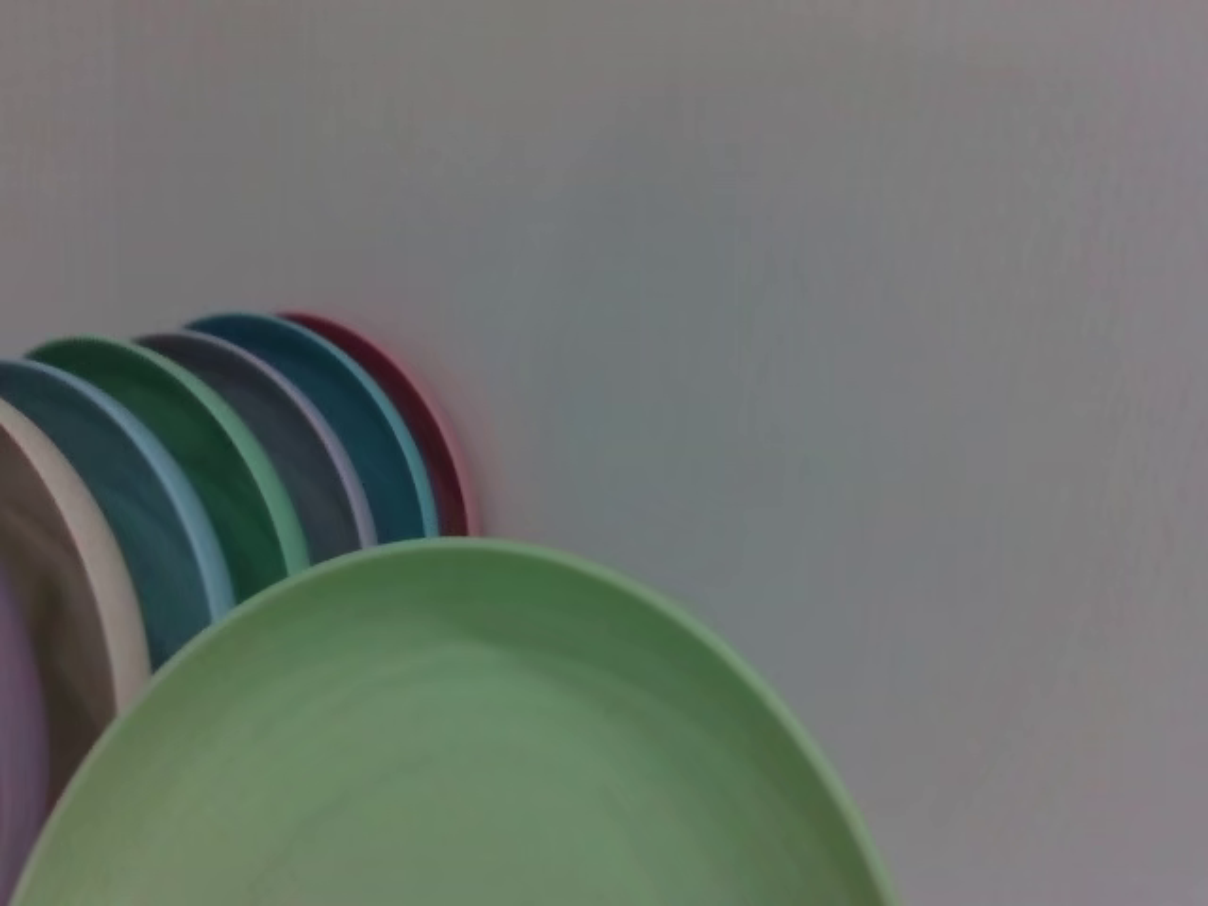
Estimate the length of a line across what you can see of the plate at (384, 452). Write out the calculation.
True span ≈ 11.9 cm
Edge pixels: (248, 316), (437, 527)
Span in the image = √((437 − 248)² + (527 − 316)²) = 283 px
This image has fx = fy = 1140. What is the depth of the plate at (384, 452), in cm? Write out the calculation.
Distance = focal length × true span ÷ span in the image = 1140 × 11.9 ÷ 283 = 47.9 cm
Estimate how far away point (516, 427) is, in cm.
49.7
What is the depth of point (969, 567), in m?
0.431
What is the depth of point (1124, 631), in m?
0.413
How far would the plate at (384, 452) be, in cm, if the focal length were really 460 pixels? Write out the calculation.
Distance = focal length × true span ÷ span in the image = 460 × 11.9 ÷ 283 = 19.3 cm
